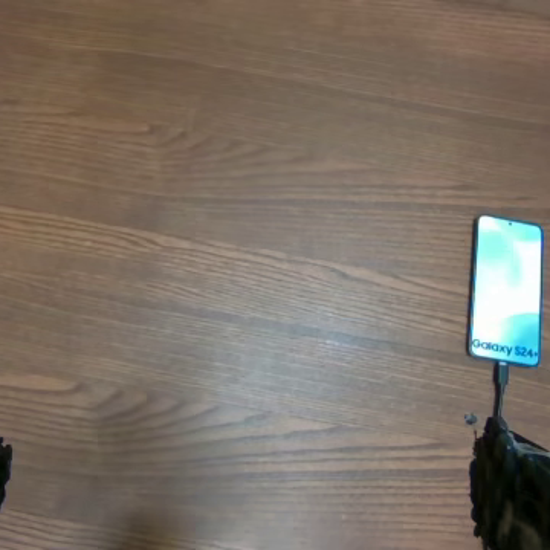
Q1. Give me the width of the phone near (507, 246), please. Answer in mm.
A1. About 77 mm, judging by the image.

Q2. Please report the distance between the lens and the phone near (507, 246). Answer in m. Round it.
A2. Somewhere near 0.54 m.

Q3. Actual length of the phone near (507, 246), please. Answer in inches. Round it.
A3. 6 in.

